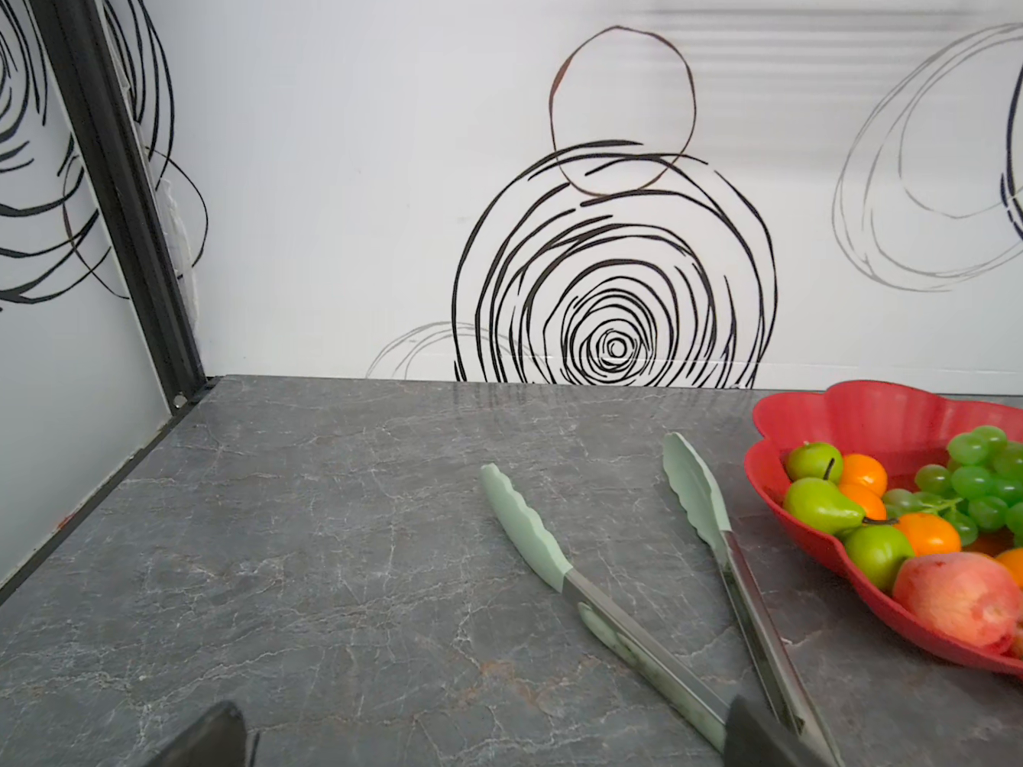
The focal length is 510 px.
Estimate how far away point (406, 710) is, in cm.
23.1
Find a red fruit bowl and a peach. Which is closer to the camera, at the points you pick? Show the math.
Red fruit bowl: pixel (891, 422), depth ≈ 37.2 cm
Peach: pixel (958, 590), depth ≈ 21.3 cm
Comparison: 21.3 < 37.2
Closer: peach
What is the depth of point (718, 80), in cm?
41.7
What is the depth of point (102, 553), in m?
0.305
